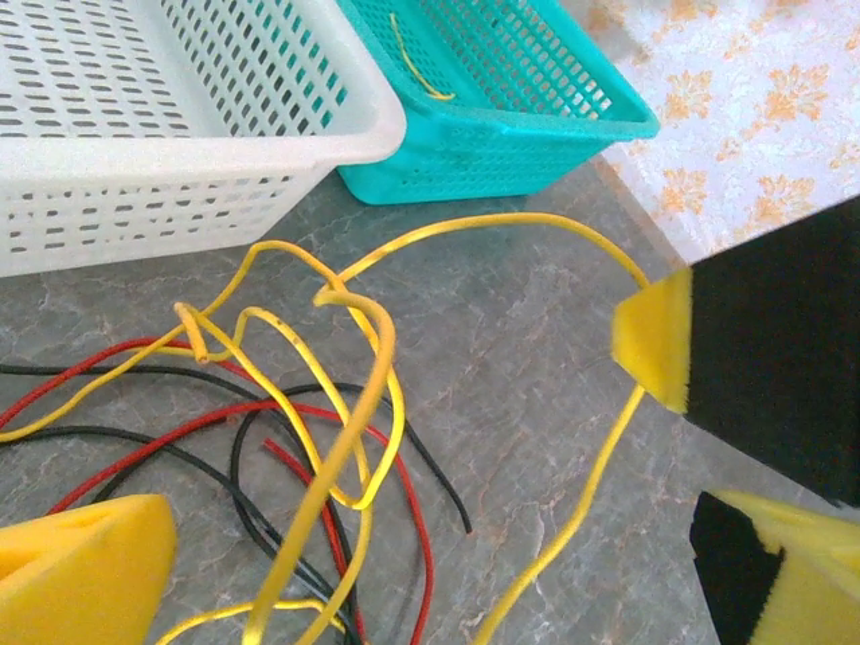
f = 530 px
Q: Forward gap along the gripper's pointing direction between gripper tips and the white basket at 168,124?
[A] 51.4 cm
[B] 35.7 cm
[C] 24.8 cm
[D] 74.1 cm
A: C
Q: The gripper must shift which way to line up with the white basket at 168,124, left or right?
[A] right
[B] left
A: B
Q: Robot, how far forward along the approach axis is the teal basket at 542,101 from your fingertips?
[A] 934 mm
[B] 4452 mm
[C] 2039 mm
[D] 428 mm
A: D
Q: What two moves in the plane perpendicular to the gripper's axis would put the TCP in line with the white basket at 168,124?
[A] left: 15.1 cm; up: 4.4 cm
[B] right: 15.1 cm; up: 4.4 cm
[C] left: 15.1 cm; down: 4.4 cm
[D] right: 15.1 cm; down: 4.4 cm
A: A
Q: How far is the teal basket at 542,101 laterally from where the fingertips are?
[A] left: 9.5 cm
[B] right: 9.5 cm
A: B
